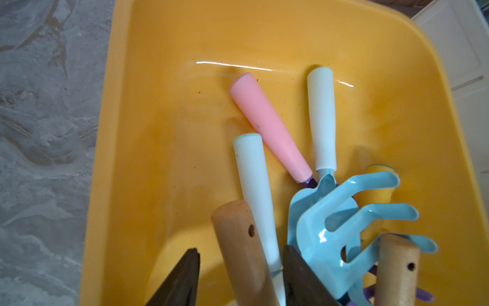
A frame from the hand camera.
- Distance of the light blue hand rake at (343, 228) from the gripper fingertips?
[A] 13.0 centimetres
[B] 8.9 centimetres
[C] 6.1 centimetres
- B
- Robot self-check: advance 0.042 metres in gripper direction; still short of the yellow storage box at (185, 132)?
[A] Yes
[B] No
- A
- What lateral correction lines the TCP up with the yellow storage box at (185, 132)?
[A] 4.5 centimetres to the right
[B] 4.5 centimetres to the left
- B
